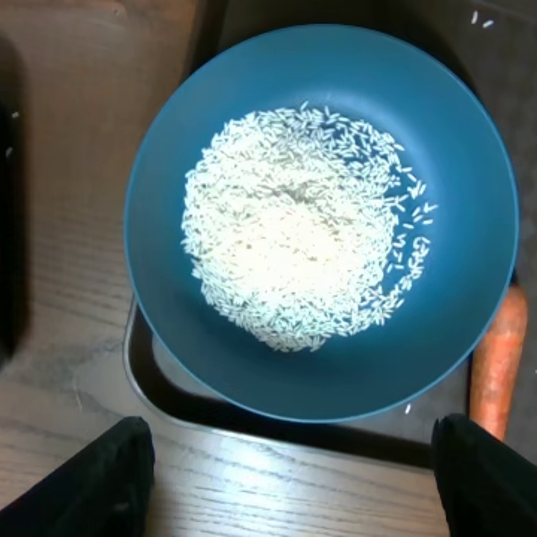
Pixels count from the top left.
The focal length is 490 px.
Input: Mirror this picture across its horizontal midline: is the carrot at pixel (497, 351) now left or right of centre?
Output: Right
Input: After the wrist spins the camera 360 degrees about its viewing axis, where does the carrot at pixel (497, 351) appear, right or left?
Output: Right
